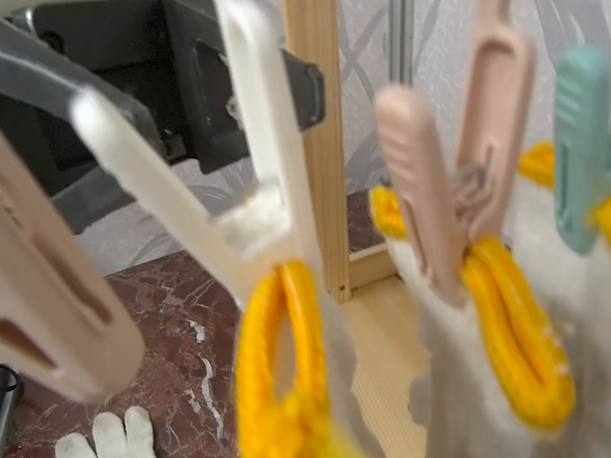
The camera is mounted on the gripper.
How far from the camera would you say the spot at [64, 442] is?
a: 7.4 inches b: 16.0 inches c: 3.5 inches d: 34.3 inches
b

How much distance separates the camera from the spot at [190, 378]?
a: 18.3 inches b: 12.2 inches
a

So how far away from us is the spot at [55, 83] in this picture?
a: 3.8 inches b: 11.1 inches c: 6.4 inches d: 2.2 inches
a

the depth at the spot at [340, 221]?
a: 3.5 inches b: 6.1 inches c: 18.6 inches d: 10.6 inches
c

How much is the distance from the spot at [55, 83] to the spot at [190, 378]?
a: 33.3 inches b: 16.9 inches
b

Depth to the spot at [103, 9], please.
a: 11.6 inches b: 1.4 inches c: 2.9 inches d: 5.8 inches
d

Estimate the distance from the camera to the spot at [416, 66].
a: 51.7 inches b: 29.6 inches
b

Please give distance of the spot at [160, 435] from the spot at [103, 9].
a: 15.4 inches b: 33.6 inches
a

